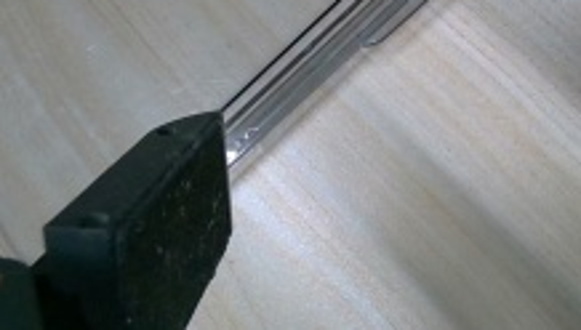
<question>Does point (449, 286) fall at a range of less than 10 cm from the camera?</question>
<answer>no</answer>
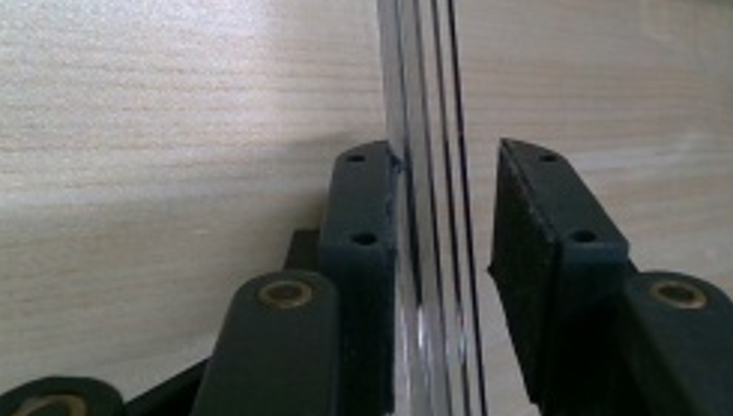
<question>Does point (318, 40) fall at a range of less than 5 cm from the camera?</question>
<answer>no</answer>
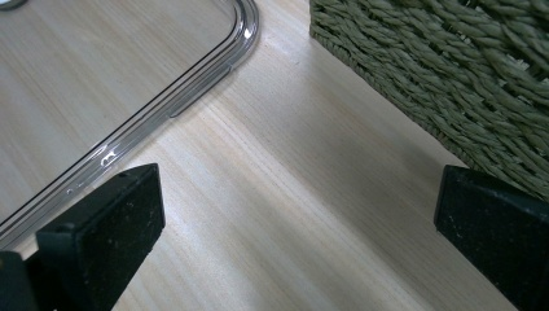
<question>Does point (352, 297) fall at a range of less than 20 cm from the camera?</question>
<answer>yes</answer>
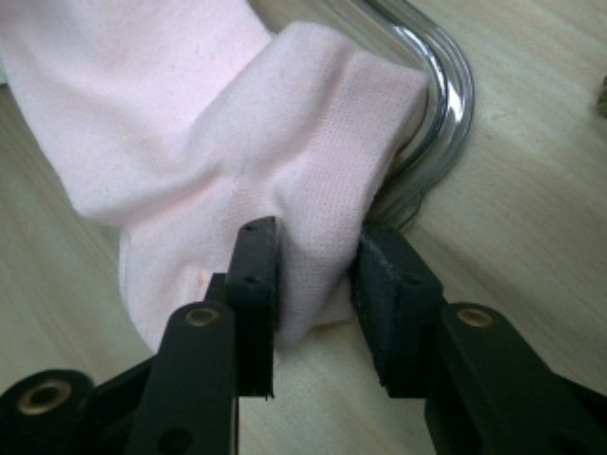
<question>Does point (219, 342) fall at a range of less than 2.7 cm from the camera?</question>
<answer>no</answer>
